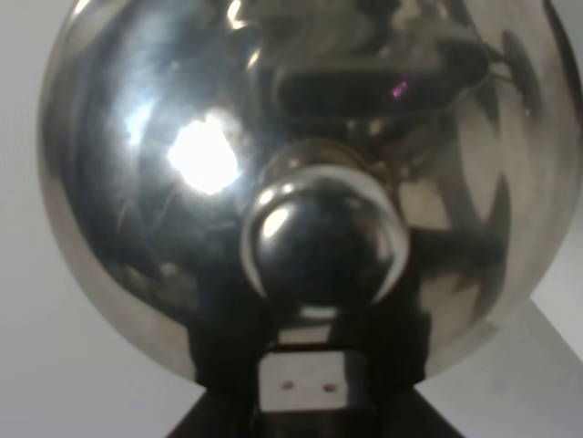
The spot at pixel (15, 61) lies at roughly 31 centimeters from the camera.
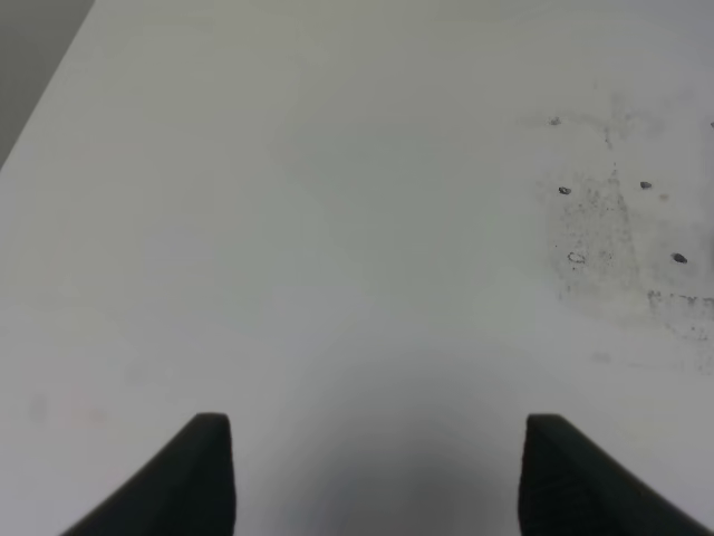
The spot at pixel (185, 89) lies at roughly 56 centimeters from the camera.
